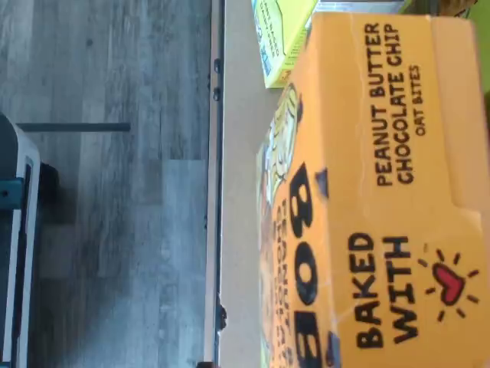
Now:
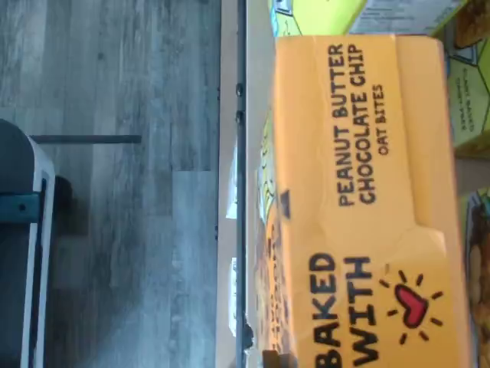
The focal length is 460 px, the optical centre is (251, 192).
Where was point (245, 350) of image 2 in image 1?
[218, 332]
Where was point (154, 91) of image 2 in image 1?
[143, 78]
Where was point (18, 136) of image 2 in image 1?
[1, 121]
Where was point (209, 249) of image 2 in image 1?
[198, 239]
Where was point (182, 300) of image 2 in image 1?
[171, 290]
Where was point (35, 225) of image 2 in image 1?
[19, 212]
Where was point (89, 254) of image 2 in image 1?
[77, 243]
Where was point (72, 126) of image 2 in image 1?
[60, 114]
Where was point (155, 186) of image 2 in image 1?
[144, 175]
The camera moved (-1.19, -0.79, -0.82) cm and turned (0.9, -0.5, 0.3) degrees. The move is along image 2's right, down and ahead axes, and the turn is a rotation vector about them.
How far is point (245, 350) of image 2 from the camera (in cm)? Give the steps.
In image 1: (218, 332)
Lens distortion: small
With the camera's turn undone = (218, 332) rotated by (-0.9, 0.5, -0.3) degrees = (223, 340)
Parallax in x = 223 - 245 = -22 px
Pixels from centre = 223 - 251 = -28 px
Depth = (focal length * move right - pixels from centre * move ahead) / parallax = (460 * (-1.19) - (-28) * (-0.82)) / (-22) = (-547.4 - 22.96) / (-22) = -570.36 / (-22) = 25.9 cm
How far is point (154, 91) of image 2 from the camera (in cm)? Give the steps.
In image 1: (143, 78)
Lens distortion: small
With the camera's turn undone = (143, 78) rotated by (-0.9, 0.5, -0.3) degrees = (147, 86)
Parallax in x = 147 - 154 = -7 px, too small to triangulate
Depth by eye ~ 104.7 cm
